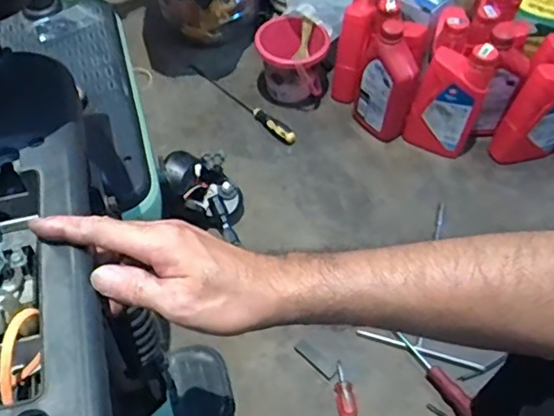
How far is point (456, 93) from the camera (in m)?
1.025
